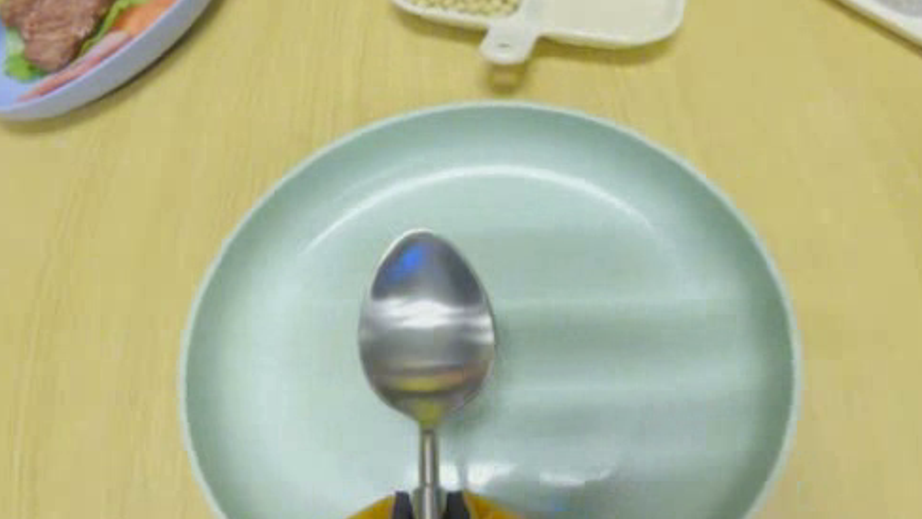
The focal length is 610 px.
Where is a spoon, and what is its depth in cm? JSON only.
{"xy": [428, 368], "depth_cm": 15.9}
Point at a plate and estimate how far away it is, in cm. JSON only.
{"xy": [623, 434], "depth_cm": 19.1}
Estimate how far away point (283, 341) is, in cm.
21.5
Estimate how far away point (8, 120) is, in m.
0.310
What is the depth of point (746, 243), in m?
0.206
